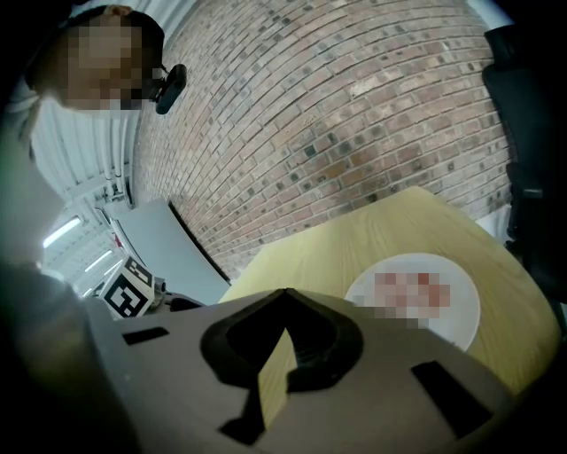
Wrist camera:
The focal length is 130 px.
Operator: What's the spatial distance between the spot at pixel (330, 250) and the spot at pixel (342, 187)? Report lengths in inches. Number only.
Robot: 14.0
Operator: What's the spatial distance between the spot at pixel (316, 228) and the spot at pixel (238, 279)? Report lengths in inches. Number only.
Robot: 12.7
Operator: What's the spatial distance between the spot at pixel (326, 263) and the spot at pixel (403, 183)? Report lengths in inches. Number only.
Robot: 19.3
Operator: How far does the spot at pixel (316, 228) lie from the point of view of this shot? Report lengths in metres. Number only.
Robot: 0.443
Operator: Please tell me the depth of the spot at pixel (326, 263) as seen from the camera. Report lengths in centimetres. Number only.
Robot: 26.2
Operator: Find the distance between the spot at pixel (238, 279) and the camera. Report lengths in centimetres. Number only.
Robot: 43.0
